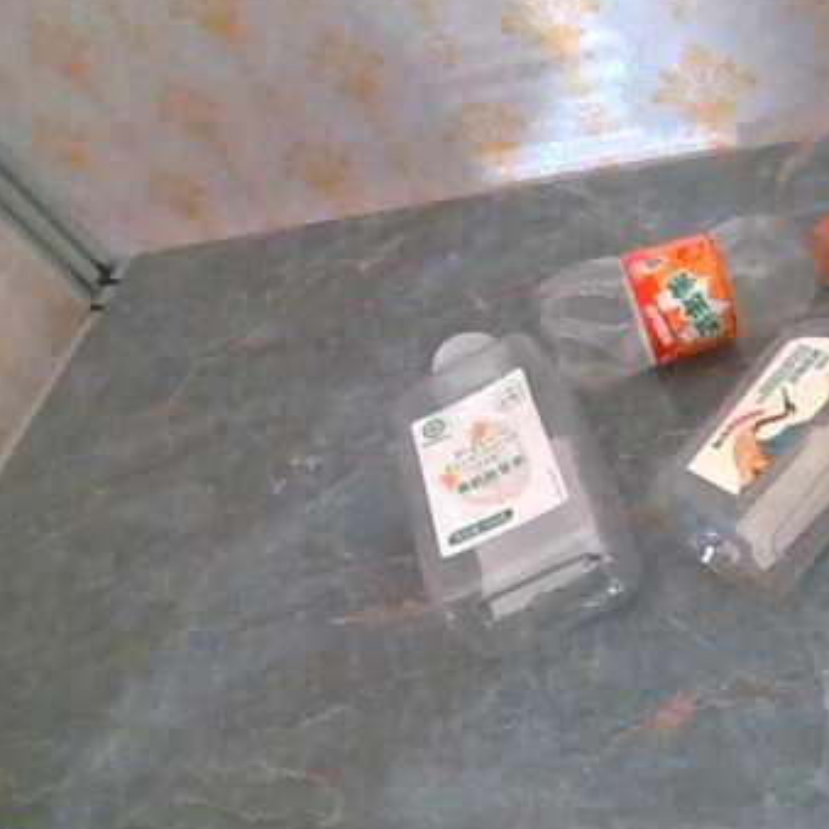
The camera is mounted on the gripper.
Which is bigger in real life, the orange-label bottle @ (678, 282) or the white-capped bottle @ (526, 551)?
The white-capped bottle
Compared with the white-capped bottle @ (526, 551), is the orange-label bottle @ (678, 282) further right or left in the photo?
Right
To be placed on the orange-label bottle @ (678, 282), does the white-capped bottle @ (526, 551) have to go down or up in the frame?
Up
